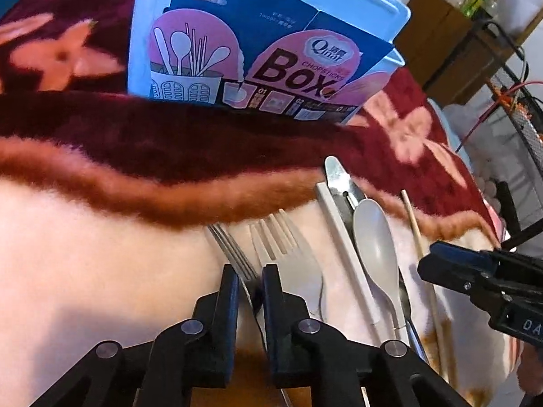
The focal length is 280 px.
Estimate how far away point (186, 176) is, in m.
0.141
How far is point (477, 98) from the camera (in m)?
0.553
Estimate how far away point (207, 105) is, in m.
0.170
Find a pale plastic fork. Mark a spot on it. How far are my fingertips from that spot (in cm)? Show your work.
Where the fingertips would meet: pixel (250, 273), depth ≈ 13.1 cm
Pale plastic fork: pixel (278, 241), depth ≈ 14.0 cm
Ahead = object depth − fingertip depth = 14.0 − 13.1 = 0.9 cm
Right of the fingertips ≈ 1.4 cm
Down from the fingertips ≈ -1.4 cm
Straight-line distance = √(ahead² + right² + down²) = √(0.9² + 1.4² + (-1.4)²) = 2.2 cm
